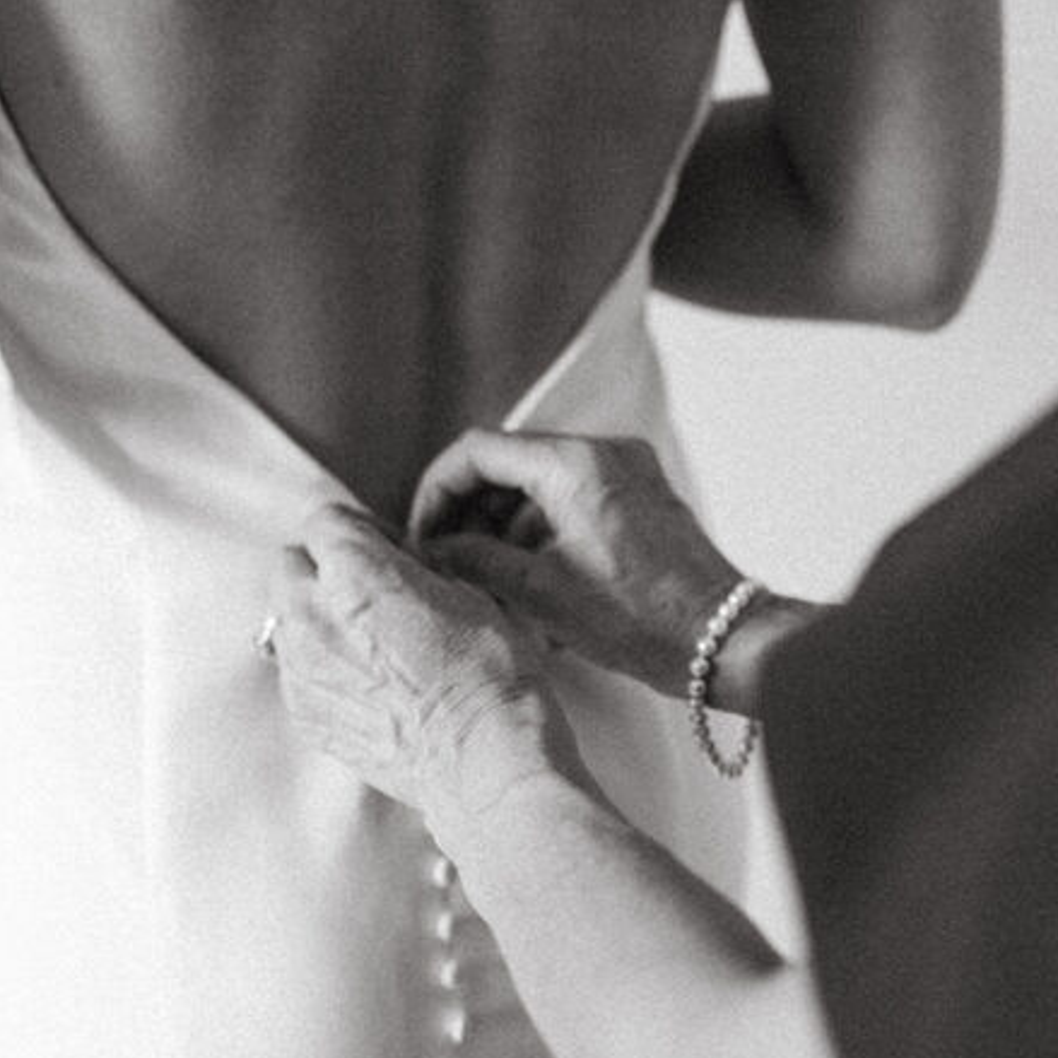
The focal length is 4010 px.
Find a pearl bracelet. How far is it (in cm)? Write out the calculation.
Pixel: (704, 680)
Opposite edges: (716, 774), (741, 579)
Size in pixels = √((741 - 716)² + (774 - 579)²) = 197 px
Physical size ≈ 6.6 cm
Depth = focal length · physical size / size in pixels = 4010 · 6.6 / 197 = 134.3 cm
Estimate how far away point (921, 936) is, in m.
0.99
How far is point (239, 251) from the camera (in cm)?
134.4
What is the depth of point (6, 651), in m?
1.46
